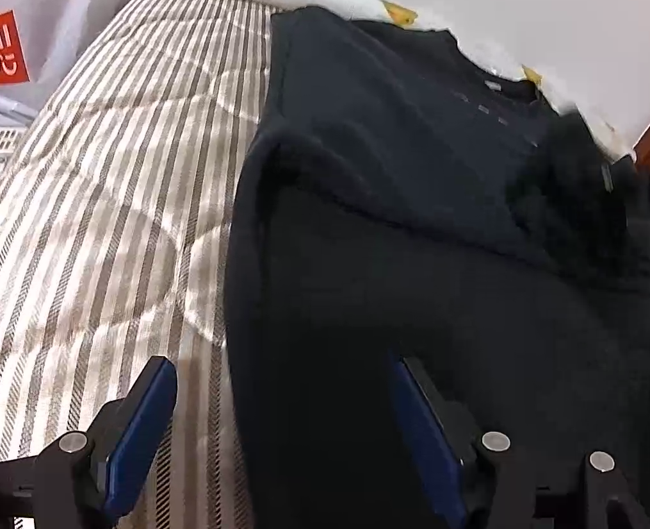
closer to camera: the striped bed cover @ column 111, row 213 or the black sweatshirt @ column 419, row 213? the striped bed cover
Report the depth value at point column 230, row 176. about 18 cm
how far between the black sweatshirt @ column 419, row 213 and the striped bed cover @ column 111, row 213 about 15 cm
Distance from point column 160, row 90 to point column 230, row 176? about 9 cm
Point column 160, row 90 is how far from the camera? about 21 cm
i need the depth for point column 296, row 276 about 16 cm
